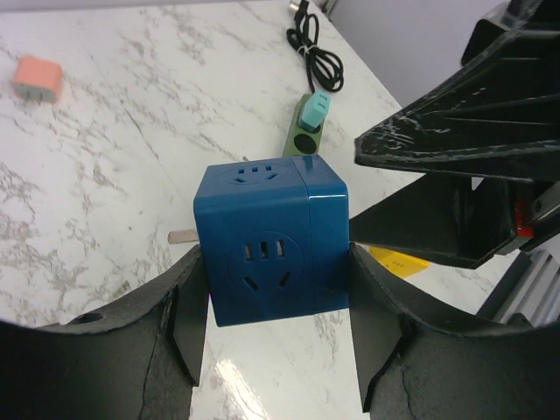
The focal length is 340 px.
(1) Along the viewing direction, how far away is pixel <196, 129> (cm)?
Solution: 48.0
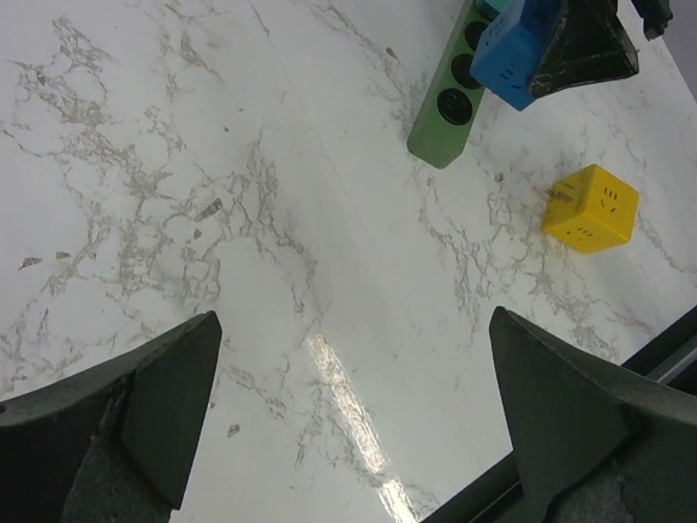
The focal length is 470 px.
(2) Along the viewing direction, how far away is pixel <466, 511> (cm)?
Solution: 39.1
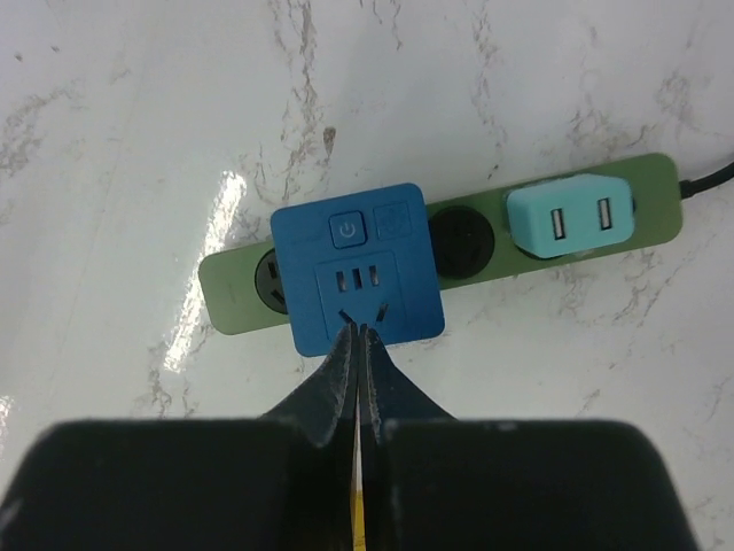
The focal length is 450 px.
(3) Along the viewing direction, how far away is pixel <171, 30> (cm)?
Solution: 24.8
